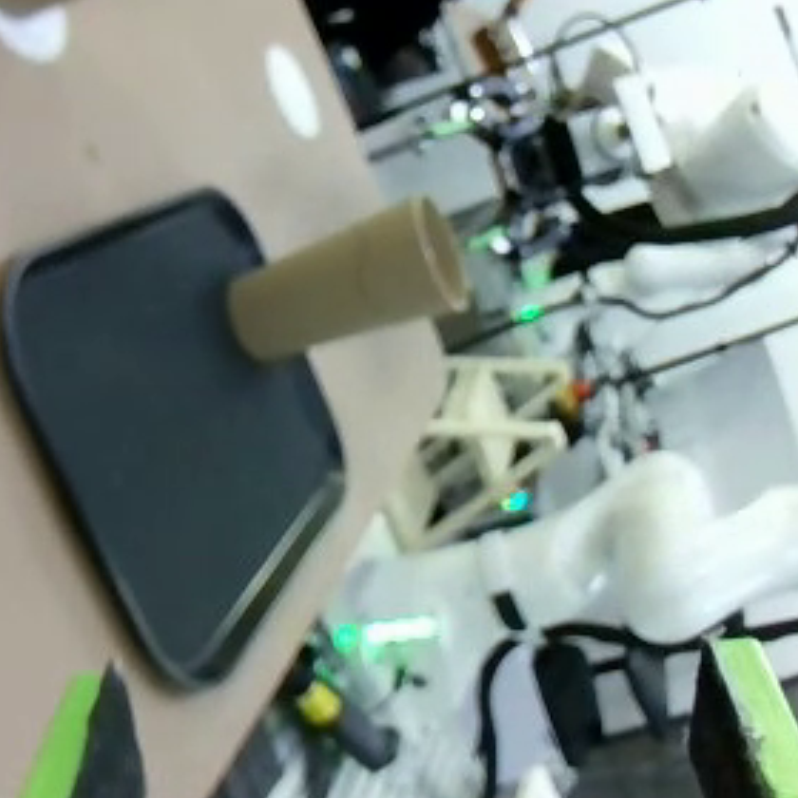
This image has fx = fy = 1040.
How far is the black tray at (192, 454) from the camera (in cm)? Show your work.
Physical span ≈ 26.0 cm
Opposite edges: (99, 233), (264, 615)
Span in the image = sqrt((264 - 99)^2 + (615 - 233)^2) = 416 px
Depth = focal length * physical span / span in the image = 1040 * 26.0 / 416 = 65.0 cm
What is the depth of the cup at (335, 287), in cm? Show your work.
Physical span ≈ 17.3 cm
Opposite edges: (231, 322), (458, 247)
Span in the image = sqrt((458 - 231)^2 + (322 - 247)^2) = 239 px
Depth = focal length * physical span / span in the image = 1040 * 17.3 / 239 = 75.3 cm
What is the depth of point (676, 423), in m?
2.760
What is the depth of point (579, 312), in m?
2.460
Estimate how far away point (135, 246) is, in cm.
66.4
